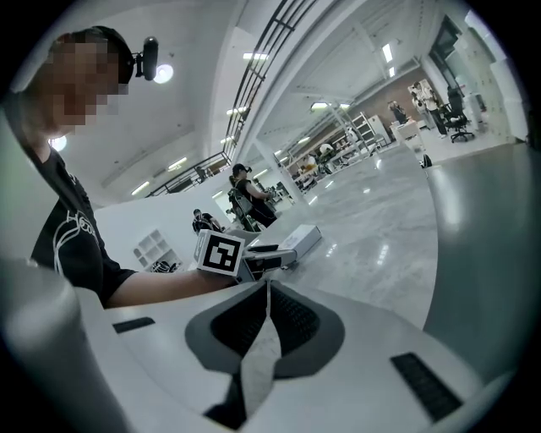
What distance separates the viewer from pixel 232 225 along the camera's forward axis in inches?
143.56

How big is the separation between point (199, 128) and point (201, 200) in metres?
4.464

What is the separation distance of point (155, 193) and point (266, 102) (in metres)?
5.236

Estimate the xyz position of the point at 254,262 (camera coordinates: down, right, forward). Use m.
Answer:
(0.079, -0.027, 0.231)

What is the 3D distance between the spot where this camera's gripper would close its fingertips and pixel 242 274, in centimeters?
11.1

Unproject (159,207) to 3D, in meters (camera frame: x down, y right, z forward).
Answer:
(-0.336, -2.904, 2.762)

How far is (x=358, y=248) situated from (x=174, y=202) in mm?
3943

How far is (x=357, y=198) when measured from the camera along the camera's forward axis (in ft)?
1.117

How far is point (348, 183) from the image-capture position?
0.508m

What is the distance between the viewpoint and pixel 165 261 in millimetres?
2623

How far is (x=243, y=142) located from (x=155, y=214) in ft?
10.612

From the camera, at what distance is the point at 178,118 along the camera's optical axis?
3.755 meters

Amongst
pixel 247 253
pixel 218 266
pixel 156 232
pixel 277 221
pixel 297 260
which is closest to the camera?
pixel 218 266

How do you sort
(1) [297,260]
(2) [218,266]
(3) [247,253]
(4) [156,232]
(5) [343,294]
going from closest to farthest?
(5) [343,294] → (2) [218,266] → (3) [247,253] → (1) [297,260] → (4) [156,232]

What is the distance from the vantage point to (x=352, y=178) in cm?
52.5

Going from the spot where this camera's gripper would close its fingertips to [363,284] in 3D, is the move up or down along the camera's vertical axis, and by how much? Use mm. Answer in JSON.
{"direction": "down", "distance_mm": 33}

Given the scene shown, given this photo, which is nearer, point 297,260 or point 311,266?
point 311,266

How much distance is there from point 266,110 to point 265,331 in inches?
132.58

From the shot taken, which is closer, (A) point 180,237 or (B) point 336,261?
(B) point 336,261

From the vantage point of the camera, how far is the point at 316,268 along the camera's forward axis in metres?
0.226

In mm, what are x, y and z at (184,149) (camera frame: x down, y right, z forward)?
(-3918, -4666, 5770)

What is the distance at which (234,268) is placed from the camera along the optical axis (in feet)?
0.637

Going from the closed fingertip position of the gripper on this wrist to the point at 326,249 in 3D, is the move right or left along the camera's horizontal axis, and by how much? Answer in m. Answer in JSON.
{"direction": "right", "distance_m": 0.128}

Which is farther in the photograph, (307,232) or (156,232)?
(156,232)

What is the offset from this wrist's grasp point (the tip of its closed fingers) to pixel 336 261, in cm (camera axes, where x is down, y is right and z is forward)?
(2.0, 12.6, 9.9)

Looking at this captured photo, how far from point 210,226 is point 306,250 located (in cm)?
267.3

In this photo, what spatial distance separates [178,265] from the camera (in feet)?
8.948
